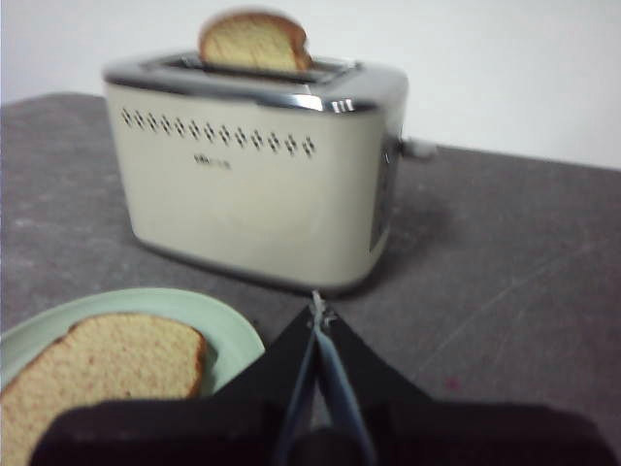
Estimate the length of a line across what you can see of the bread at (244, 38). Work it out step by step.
Actual span ≈ 9.3 cm
Edge pixels: (200, 34), (304, 44)
Span in pixels = √((304 − 200)² + (44 − 34)²) = 104 px
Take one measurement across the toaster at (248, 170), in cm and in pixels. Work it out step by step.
Actual span ≈ 17.5 cm
Edge pixels: (241, 275), (256, 70)
Span in pixels = √((256 − 241)² + (275 − 70)²) = 206 px
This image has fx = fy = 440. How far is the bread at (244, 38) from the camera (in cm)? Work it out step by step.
Distance = focal length × actual span ÷ span in pixels = 440 × 9.3 ÷ 104 = 39.3 cm
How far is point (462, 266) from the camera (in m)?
0.443
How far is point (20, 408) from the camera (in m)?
0.255
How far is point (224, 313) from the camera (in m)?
0.336
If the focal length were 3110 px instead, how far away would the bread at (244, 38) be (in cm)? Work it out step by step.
Distance = focal length × actual span ÷ span in pixels = 3110 × 9.3 ÷ 104 = 278.1 cm
